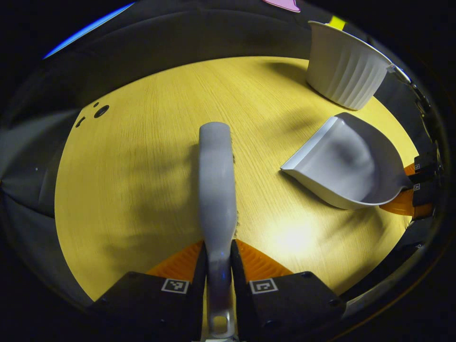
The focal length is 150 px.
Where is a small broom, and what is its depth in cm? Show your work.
Pixel: (217, 190)
Edges: (202, 231), (235, 230)
Apparent span = sqrt((235 - 202)^2 + (231 - 230)^2) = 33 px
Real span: about 2.5 cm
Distance = focal length * real span / apparent span = 150 * 2.5 / 33 = 11.4 cm
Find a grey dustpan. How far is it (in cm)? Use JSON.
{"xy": [346, 164], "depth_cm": 18.8}
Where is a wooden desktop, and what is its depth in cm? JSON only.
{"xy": [139, 157], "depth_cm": 20.8}
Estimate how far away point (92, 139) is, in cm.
23.6
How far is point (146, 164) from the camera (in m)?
0.202
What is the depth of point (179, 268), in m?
0.088
